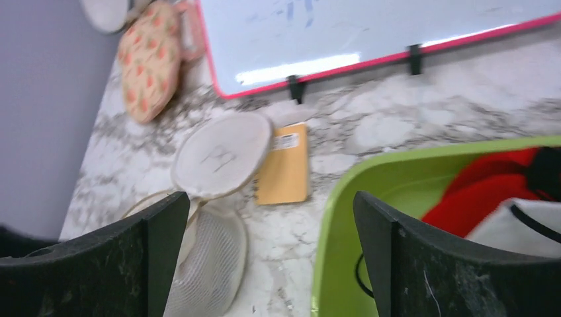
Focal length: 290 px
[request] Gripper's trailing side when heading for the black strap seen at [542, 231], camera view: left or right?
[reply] Left
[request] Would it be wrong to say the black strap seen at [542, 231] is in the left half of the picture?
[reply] Yes
